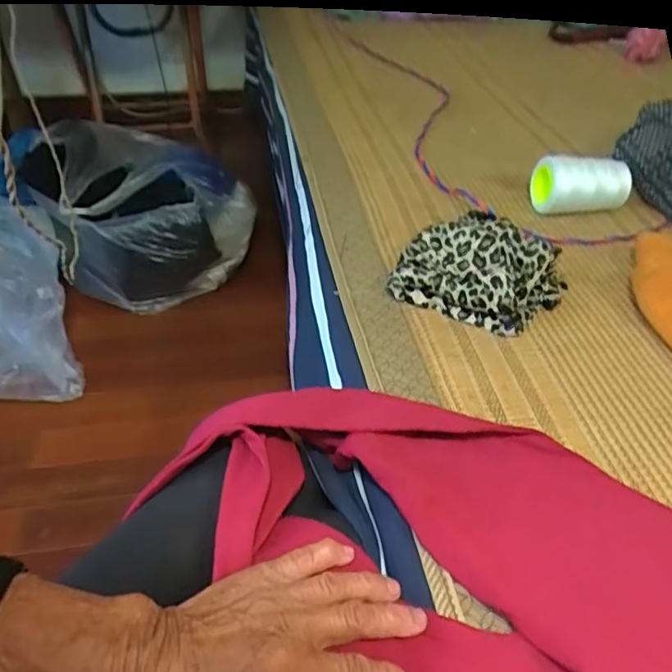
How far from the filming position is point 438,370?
493 mm

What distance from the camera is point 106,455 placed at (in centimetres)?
94.6

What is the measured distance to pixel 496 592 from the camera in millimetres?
341

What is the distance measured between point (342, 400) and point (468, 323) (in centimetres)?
16.8

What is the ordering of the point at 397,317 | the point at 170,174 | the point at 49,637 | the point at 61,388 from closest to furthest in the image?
the point at 49,637 → the point at 397,317 → the point at 61,388 → the point at 170,174

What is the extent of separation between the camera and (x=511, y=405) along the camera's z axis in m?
0.468

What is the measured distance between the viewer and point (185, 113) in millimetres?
1298

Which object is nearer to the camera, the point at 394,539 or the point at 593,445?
the point at 394,539

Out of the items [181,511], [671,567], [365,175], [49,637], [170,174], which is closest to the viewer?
[49,637]

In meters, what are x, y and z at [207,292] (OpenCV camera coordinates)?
(-0.255, -0.086, 1.162)

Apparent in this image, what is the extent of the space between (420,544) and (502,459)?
82 millimetres

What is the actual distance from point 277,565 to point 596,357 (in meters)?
0.333

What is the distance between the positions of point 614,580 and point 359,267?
0.352 meters

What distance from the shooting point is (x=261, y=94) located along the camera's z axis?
1.301 meters

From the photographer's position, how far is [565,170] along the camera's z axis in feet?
2.094

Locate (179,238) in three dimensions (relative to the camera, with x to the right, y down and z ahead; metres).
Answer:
(-0.268, -0.168, 1.002)

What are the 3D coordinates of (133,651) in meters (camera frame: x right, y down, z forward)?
(-0.101, 0.157, 0.291)

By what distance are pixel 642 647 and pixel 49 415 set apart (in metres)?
0.921

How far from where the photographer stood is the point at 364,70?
0.975 meters

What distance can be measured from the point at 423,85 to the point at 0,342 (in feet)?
2.706

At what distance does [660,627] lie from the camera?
31.2cm

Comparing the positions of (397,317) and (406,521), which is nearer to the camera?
(406,521)

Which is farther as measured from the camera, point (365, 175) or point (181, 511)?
point (365, 175)
